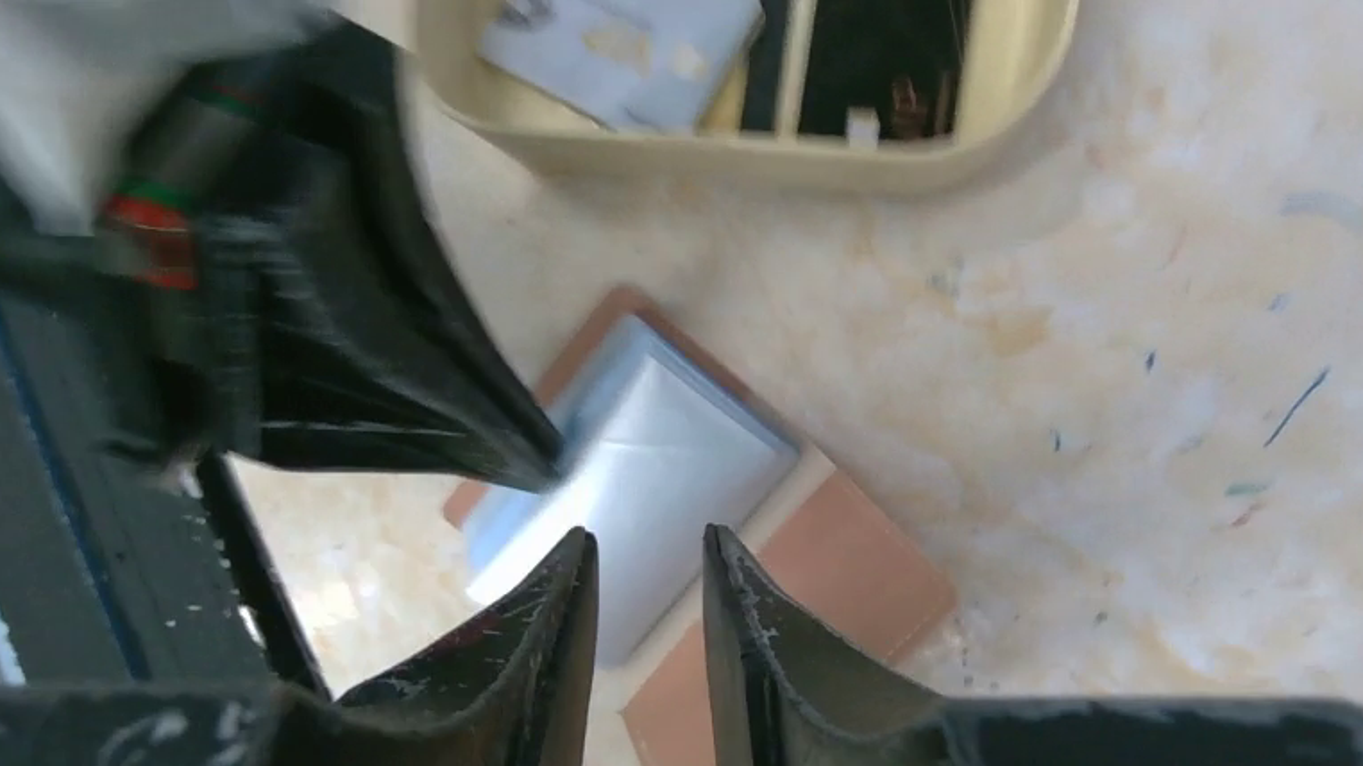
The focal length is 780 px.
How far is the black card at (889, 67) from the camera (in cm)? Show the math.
True size: about 4.5 cm
Endpoints: (809, 62), (961, 73)
Size in pixels = sqrt((961 - 809)^2 + (73 - 62)^2) = 152 px
Distance = focal length * true size / size in pixels = 780 * 4.5 / 152 = 23.1 cm
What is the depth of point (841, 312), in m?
0.246
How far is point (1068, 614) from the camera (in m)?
0.230
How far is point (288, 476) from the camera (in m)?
0.300
